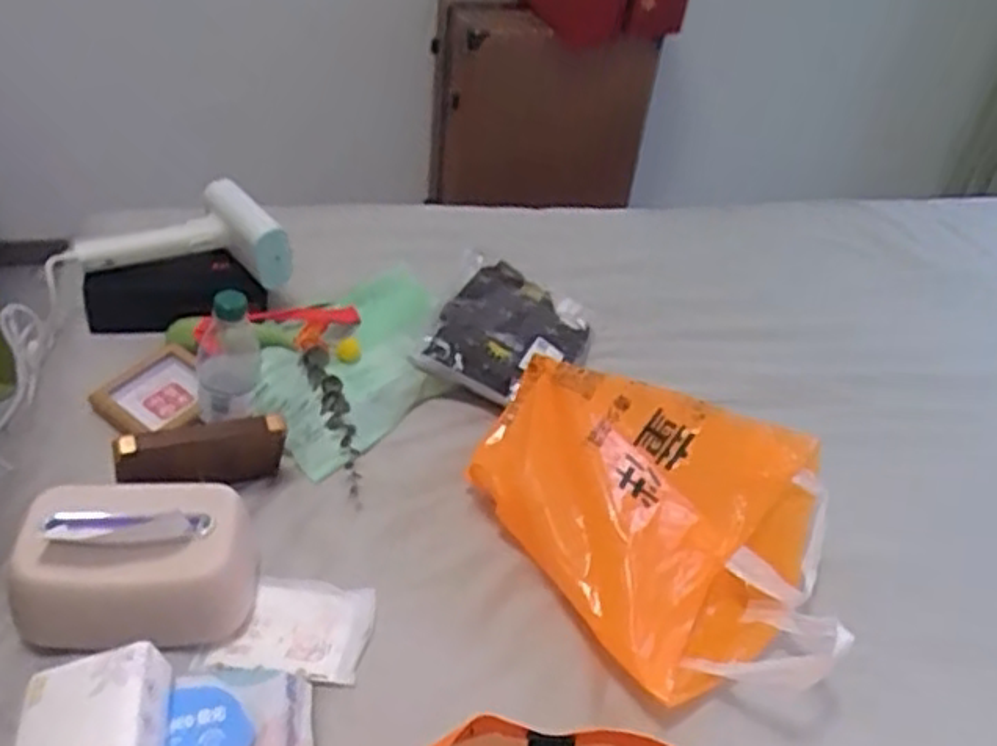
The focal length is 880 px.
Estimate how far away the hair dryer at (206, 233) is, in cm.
109.5
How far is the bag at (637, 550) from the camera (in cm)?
84.5
